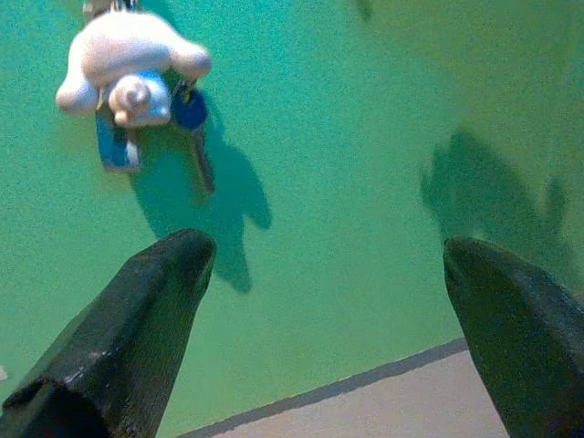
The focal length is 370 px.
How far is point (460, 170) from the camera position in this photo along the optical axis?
212mm

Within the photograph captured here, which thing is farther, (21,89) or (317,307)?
(317,307)

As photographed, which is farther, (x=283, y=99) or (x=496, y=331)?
(x=283, y=99)

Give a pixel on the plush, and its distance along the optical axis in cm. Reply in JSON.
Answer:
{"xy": [128, 67], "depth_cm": 12.2}

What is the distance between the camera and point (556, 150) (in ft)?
0.73

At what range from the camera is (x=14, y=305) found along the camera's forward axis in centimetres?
17.9

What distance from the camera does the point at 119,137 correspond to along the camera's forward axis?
0.13 meters

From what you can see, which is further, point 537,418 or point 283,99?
point 283,99

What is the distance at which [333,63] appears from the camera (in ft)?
0.54

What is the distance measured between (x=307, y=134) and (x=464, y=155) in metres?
0.09

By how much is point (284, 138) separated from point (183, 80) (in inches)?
2.10

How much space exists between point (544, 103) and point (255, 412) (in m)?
0.27

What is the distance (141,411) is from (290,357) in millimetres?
195

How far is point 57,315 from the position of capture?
7.41 inches

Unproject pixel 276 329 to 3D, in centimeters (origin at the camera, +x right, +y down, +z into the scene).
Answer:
(-1.1, 7.0, 23.3)

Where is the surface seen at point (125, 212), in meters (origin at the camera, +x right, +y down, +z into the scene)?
(-0.078, -0.003, 0.171)

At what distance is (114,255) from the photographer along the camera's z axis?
7.12 inches

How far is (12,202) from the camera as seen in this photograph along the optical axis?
156 mm
